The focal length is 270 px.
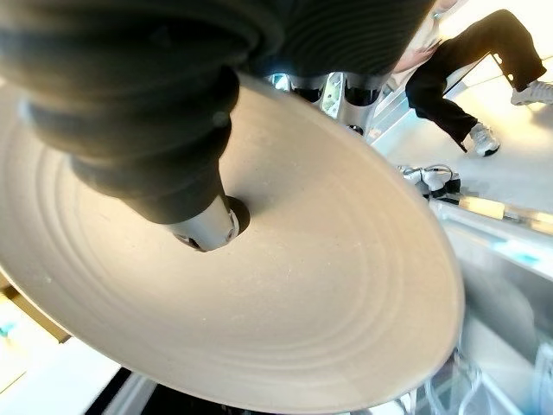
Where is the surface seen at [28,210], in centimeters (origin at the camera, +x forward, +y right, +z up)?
(11.7, -10.0, 0.4)

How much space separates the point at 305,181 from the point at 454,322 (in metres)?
0.080

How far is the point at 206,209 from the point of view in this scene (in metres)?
0.074

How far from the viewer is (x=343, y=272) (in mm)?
120

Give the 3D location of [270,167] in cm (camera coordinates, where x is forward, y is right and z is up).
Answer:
(9.6, 0.3, 1.9)

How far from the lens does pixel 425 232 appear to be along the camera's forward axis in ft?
0.290

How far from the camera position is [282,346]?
16.1cm

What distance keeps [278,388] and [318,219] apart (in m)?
0.125

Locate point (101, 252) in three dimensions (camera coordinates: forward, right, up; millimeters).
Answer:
(136, -80, -16)

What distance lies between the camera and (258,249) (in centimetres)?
12.9

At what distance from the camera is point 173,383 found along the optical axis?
0.601 ft

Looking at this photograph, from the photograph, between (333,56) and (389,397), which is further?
(389,397)

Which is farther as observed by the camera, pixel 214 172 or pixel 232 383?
pixel 232 383

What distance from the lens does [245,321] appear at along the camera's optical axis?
6.20 inches

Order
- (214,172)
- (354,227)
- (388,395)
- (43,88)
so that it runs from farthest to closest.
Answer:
(388,395) > (354,227) > (214,172) > (43,88)

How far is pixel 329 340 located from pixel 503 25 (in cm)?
180.9

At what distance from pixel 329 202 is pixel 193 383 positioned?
15.8 cm

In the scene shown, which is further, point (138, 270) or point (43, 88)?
point (138, 270)

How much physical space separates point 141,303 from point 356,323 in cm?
11.8

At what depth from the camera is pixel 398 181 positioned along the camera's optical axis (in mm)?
80

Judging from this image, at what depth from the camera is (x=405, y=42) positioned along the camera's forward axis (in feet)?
0.256

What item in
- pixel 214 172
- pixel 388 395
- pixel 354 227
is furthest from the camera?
pixel 388 395

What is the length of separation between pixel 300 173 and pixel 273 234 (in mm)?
37
